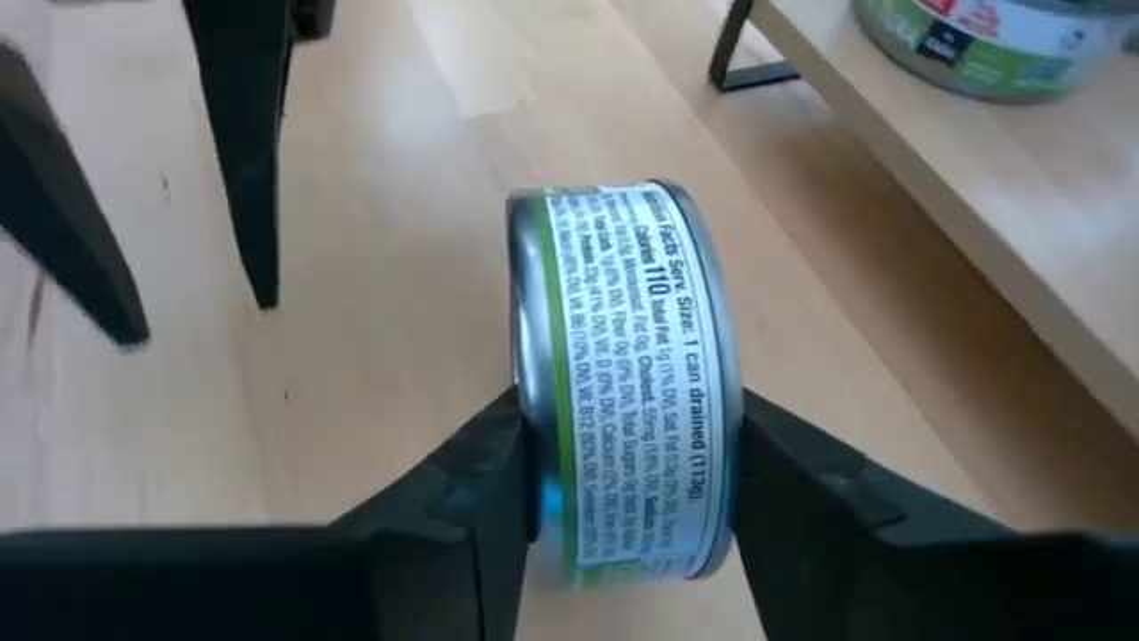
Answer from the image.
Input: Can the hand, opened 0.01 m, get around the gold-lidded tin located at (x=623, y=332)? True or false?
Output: false
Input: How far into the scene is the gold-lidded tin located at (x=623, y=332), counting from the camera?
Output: approx. 0.09 m
